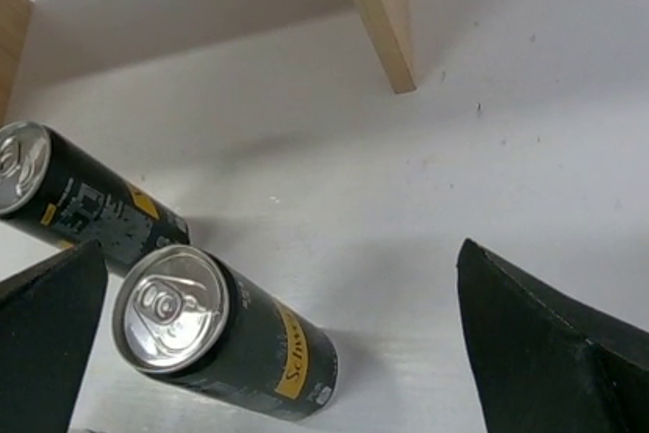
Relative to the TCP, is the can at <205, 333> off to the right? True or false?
false

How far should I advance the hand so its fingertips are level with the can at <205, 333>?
2.7 centimeters

